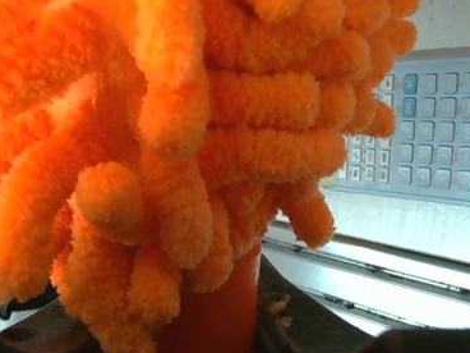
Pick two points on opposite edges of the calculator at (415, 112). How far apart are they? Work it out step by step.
Real span ≈ 7.9 cm
Edges: (406, 197), (422, 59)
Span in pixels = sqrt((422 - 406)^2 + (197 - 59)^2) = 139 px
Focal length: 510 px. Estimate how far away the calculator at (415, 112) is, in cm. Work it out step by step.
Depth = focal length * real span / span in pixels = 510 * 7.9 / 139 = 29.0 cm
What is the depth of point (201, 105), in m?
0.06
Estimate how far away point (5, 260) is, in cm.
6.6
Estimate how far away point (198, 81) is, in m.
0.06
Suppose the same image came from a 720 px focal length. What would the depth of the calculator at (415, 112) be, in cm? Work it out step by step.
Depth = focal length * real span / span in pixels = 720 * 7.9 / 139 = 40.9 cm
